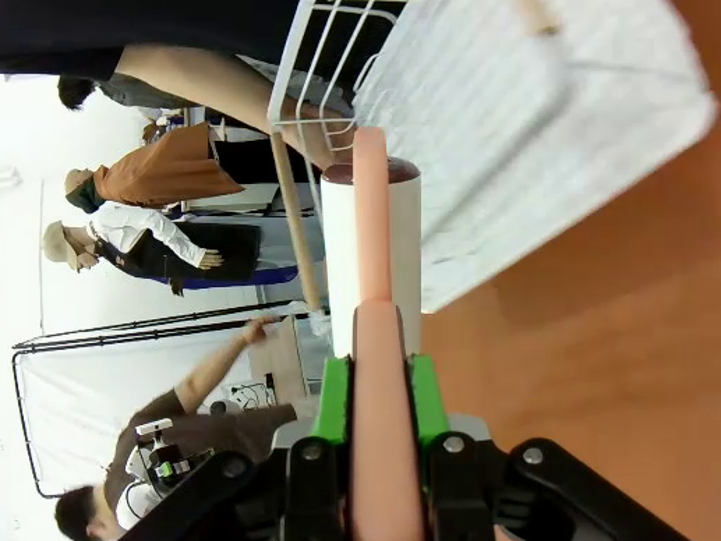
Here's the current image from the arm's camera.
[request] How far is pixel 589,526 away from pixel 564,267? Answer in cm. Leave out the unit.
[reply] 41.7
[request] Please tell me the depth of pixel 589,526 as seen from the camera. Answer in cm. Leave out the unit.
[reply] 9.4
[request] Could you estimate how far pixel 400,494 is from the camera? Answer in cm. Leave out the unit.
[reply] 11.8
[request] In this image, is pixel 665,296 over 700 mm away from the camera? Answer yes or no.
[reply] no
